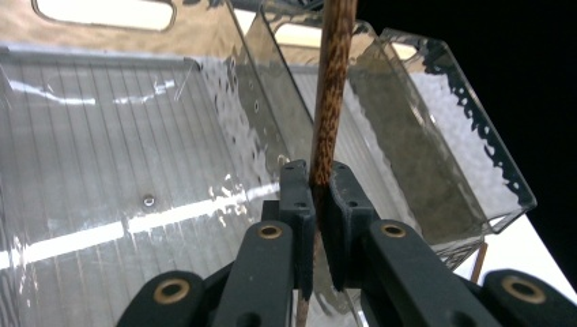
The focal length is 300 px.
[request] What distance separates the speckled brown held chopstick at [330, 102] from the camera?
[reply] 0.078 m
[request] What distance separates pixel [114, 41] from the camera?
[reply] 0.230 m
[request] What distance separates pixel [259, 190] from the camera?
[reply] 0.232 m
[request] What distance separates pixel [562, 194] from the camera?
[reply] 0.789 m
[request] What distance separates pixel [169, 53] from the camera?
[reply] 0.261 m
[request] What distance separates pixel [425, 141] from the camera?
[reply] 0.317 m
